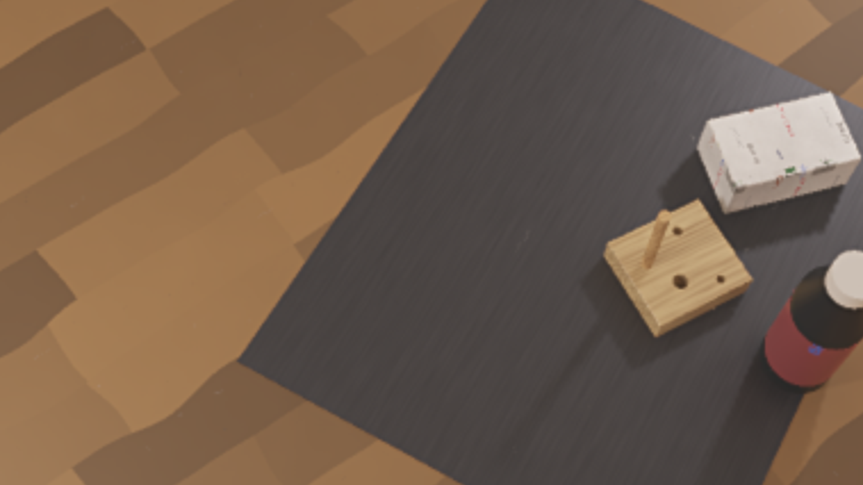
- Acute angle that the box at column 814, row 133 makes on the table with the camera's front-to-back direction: 73°
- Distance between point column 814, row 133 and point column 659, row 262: 0.14 meters
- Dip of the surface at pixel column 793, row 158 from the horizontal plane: 0°
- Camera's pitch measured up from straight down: 26°
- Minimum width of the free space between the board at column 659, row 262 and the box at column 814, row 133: 0.02 meters
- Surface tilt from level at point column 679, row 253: 0°
